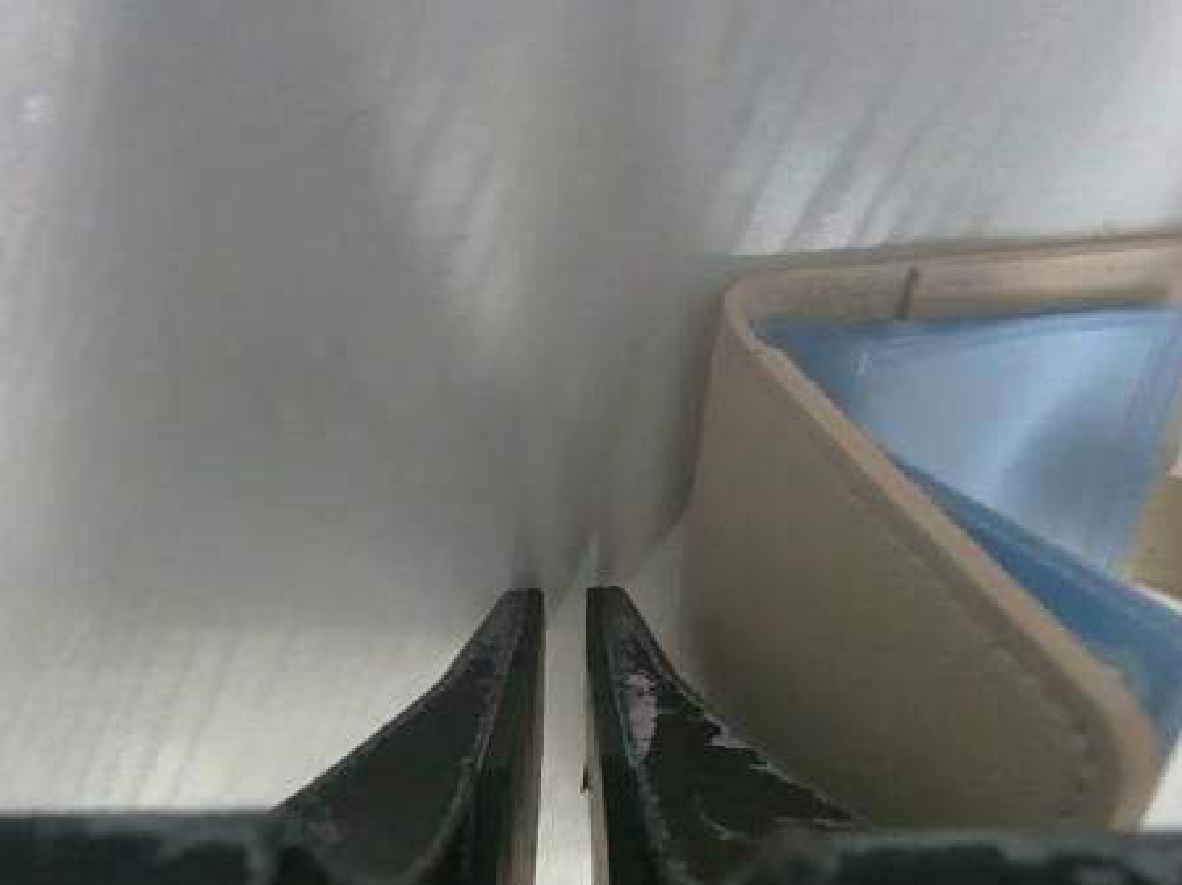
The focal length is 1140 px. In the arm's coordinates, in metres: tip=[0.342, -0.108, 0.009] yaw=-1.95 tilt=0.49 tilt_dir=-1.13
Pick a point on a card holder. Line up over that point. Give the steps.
Card holder: at (939, 516)
Spot straight below the gripper: (557, 603)
Gap right in the image ≈ 0.020 m
Gap up in the image ≈ 0.037 m
Image right, in the arm's axes = (cos(yaw), sin(yaw)) = (cos(-1.95), sin(-1.95)) = (-0.370, -0.929)
Image up, in the arm's axes = (-sin(yaw), cos(yaw)) = (0.929, -0.370)
Move = gap right × image right + gap up × image up = 0.020 × (-0.370, -0.929) + 0.037 × (0.929, -0.370) = (0.027, -0.032) m
New position = tip + move = (0.342, -0.108) + (0.027, -0.032) = (0.369, -0.140) m
Length of the move = √(0.027² + (-0.032)²) = 0.042 m
Lined up already (within 0.02 m)? 0.042 ≥ 0.02, so no
